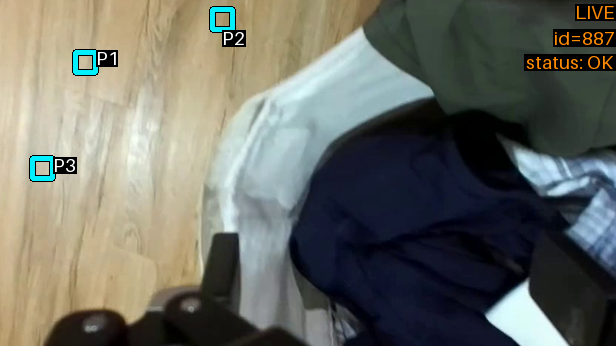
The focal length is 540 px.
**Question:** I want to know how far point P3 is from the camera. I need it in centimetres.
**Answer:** 121.7

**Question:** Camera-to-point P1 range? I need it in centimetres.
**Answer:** 113.4

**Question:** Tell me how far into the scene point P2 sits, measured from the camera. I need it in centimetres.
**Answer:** 105.1

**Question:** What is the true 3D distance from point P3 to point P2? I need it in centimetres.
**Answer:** 54.7

